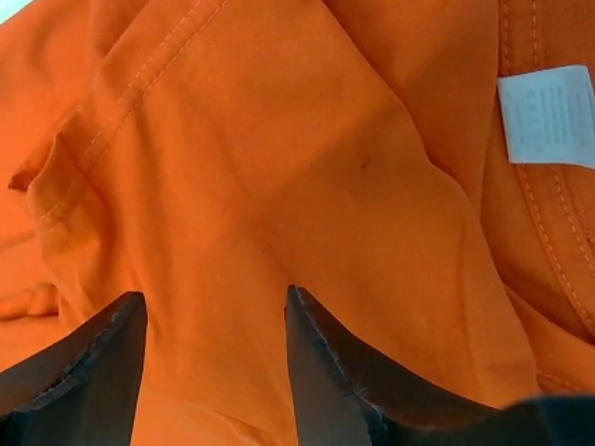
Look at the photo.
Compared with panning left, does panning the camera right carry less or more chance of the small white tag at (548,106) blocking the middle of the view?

more

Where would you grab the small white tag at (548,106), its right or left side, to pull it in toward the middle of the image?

left

